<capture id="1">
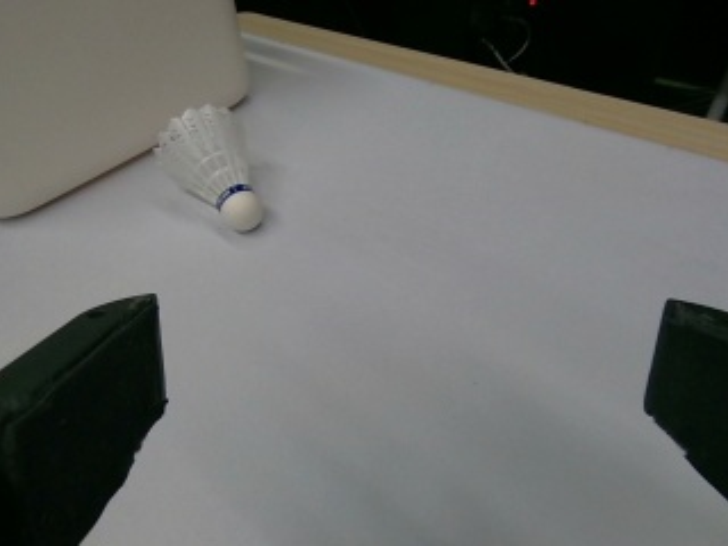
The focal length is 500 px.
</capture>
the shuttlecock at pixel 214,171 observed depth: 0.306 metres
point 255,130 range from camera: 0.406 metres
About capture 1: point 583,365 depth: 0.220 metres
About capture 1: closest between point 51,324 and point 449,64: point 51,324
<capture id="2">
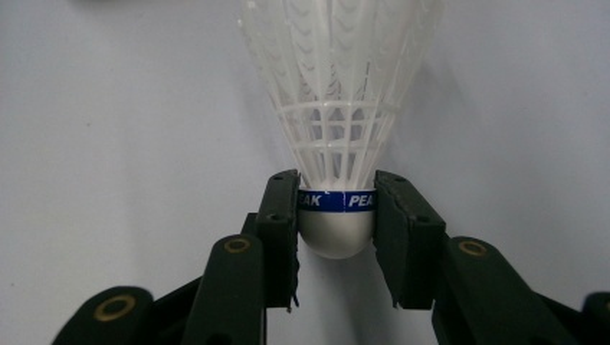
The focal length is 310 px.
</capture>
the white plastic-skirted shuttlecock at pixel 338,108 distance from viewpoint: 0.071 metres
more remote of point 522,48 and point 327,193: point 522,48
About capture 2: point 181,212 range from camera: 0.127 metres
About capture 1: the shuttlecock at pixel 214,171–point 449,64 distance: 0.314 metres
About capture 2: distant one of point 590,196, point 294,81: point 590,196
